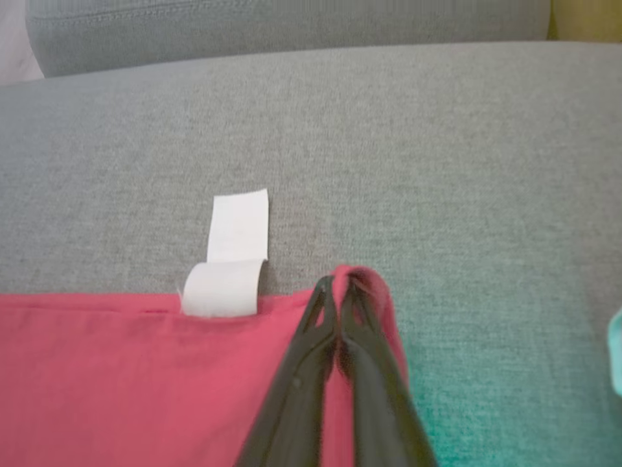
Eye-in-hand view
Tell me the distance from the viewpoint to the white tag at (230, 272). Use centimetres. 12.2 centimetres
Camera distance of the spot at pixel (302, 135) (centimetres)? 16.0 centimetres
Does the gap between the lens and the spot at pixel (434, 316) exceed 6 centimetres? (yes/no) yes
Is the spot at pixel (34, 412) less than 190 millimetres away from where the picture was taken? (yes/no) yes
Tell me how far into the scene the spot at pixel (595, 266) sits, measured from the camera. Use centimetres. 11.1 centimetres
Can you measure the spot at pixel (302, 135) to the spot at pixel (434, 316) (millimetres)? 104 millimetres
